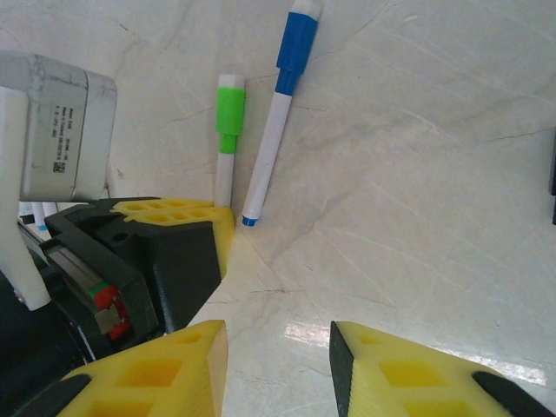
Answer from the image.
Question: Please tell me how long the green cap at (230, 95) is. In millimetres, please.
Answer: About 41 mm

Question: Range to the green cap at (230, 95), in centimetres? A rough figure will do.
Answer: About 18 cm

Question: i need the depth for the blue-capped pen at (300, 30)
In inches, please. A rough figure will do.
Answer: About 6 in

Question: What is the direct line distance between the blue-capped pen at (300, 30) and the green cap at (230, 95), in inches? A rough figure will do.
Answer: About 2 in

